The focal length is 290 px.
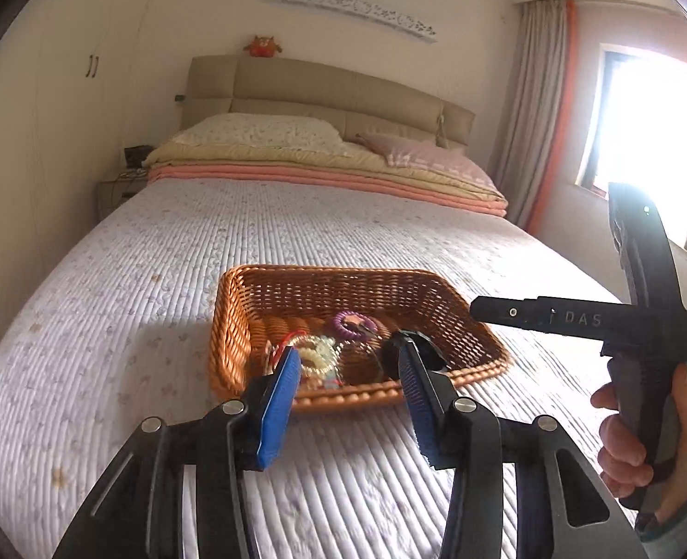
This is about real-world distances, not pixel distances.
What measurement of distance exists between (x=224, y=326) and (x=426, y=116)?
6.099 feet

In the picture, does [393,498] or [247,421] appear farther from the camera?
[393,498]

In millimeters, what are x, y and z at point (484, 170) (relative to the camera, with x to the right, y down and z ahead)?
(1176, -921, 2052)

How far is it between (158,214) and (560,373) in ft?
2.839

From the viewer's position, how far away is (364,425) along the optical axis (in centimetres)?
23.5

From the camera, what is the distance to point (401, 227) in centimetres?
78.4

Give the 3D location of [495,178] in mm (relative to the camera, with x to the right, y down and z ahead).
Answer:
(1247, -835, 2007)

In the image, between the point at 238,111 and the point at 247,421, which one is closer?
the point at 247,421

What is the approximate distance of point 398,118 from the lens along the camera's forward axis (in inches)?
60.76

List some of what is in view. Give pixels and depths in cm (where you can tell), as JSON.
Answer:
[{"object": "clear bead bracelet", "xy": [316, 356]}, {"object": "brown wicker basket", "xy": [240, 319]}, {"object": "white quilt", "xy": [120, 323], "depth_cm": 26.4}, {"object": "pink star", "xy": [351, 323], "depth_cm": 31.3}, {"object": "bright window", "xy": [652, 138]}]

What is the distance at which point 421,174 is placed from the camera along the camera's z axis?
1.180 metres

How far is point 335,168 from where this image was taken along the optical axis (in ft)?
3.515

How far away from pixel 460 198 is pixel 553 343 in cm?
103.6

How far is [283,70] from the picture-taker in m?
1.247

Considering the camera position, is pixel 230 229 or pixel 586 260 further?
pixel 586 260

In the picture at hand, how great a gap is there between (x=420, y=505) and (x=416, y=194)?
3.917 feet

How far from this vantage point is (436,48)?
1433 millimetres

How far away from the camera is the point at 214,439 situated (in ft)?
0.203
